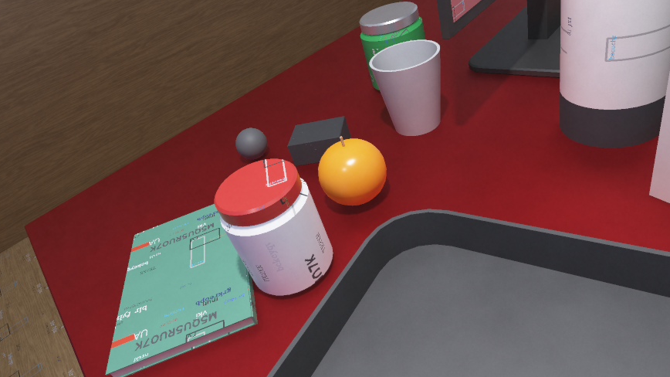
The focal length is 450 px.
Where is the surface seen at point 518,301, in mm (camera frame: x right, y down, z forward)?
(126, 78, 307)

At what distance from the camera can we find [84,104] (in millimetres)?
2311

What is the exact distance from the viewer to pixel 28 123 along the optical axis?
218.7 cm

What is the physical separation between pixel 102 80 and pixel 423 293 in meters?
2.454

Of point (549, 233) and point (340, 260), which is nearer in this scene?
point (549, 233)

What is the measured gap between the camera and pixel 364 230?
1.349 feet

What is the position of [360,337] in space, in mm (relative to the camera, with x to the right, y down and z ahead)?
(18, 107, 319)

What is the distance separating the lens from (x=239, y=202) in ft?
1.086

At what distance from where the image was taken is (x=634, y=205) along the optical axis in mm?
347

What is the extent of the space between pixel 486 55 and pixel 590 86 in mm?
237

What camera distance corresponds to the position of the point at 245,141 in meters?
0.548

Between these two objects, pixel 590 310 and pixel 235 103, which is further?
pixel 235 103

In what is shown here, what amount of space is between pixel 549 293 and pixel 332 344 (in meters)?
0.155

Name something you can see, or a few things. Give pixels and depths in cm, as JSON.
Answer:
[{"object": "cup", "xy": [410, 85], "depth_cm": 46.5}, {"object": "book", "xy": [180, 293], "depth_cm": 39.9}, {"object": "jar", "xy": [274, 226], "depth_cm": 32.7}, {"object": "box", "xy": [316, 139], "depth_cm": 50.8}]

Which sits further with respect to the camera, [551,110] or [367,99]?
[367,99]

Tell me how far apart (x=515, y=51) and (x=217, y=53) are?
2.365 meters

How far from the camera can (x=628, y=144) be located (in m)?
0.399

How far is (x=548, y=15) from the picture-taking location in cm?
57.0
